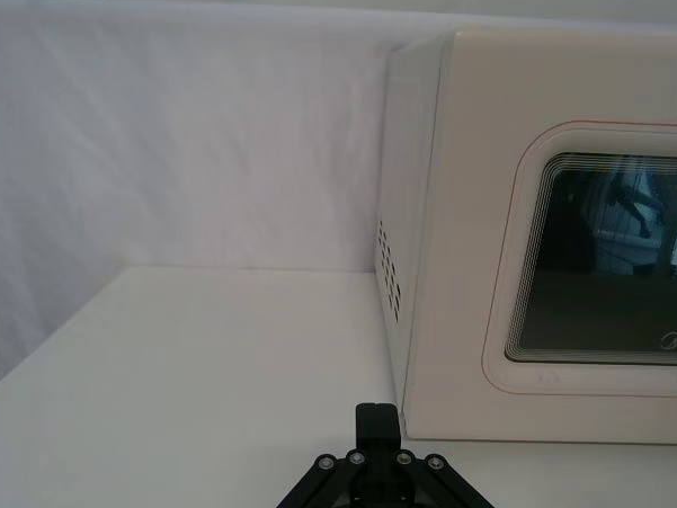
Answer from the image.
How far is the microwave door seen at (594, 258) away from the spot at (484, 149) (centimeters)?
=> ~9.3cm
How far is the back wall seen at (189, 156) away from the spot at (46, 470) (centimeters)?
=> ~33.4cm
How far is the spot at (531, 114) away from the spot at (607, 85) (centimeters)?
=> ~3.6cm
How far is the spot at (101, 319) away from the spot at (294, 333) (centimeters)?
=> ~18.7cm
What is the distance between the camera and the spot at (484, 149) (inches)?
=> ~8.3in
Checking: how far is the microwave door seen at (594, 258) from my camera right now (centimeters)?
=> ~24.0cm
